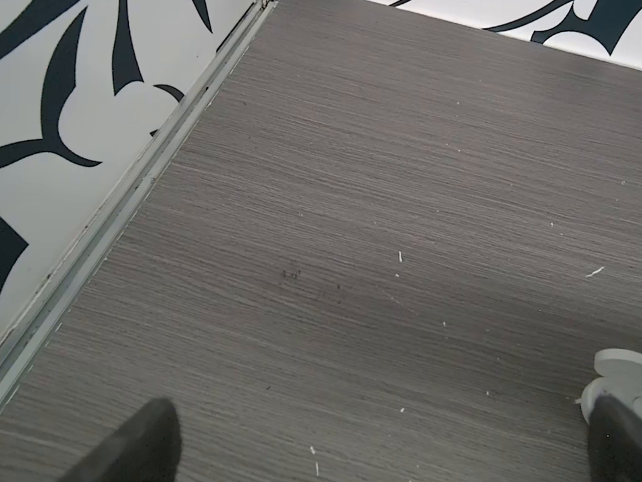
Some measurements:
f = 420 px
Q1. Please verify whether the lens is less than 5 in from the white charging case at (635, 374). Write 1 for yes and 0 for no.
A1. 0

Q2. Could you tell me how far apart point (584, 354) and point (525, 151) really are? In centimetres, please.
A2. 21.5 cm

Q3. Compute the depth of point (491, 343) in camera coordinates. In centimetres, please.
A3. 35.2 cm

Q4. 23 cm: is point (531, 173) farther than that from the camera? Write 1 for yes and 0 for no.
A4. 1

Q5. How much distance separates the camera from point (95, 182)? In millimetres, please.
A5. 465 mm

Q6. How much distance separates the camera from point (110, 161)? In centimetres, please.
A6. 47.4 cm

